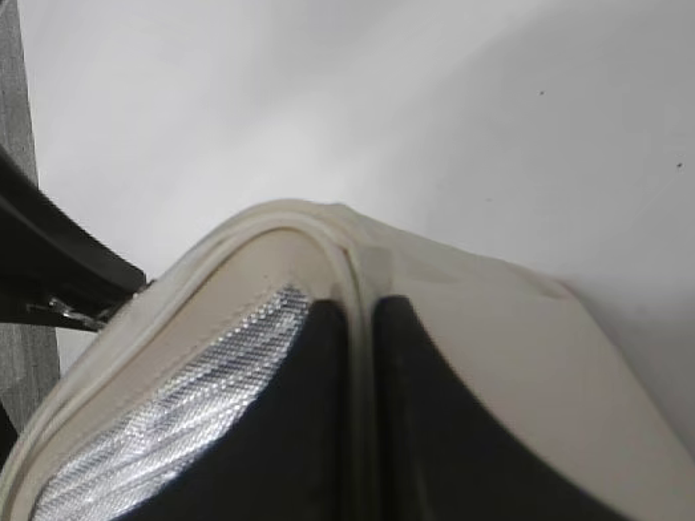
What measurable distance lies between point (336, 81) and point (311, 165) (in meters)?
0.038

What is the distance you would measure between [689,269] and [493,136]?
7.8 cm

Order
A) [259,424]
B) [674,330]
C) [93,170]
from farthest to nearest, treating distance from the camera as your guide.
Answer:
[93,170] > [674,330] > [259,424]

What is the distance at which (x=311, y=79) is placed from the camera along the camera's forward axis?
11.47 inches

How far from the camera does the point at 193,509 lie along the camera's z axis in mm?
64

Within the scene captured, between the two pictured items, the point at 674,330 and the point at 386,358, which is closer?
the point at 386,358

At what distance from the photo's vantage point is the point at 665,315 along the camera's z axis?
18.2 centimetres

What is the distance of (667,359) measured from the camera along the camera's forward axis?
18.1cm

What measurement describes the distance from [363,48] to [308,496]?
9.32 inches

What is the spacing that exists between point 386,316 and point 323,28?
218 mm

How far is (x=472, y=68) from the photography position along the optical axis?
0.236m

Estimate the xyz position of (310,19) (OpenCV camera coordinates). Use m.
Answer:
(-0.017, -0.112, 0.298)

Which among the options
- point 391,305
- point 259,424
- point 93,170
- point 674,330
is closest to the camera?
point 259,424

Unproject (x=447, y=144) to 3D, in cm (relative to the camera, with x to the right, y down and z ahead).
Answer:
(3.7, -4.3, 23.8)

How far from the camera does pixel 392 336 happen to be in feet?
0.330

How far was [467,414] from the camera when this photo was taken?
82 mm

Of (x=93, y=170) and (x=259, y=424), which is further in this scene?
(x=93, y=170)

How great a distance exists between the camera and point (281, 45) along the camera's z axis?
1.013 feet

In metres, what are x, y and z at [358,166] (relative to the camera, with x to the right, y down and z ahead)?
(0.004, -0.038, 0.266)

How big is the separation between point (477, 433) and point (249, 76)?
0.276 meters

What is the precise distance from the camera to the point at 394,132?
0.255 meters

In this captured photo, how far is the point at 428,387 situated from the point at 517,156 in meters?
0.148

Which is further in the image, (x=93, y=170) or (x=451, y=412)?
(x=93, y=170)
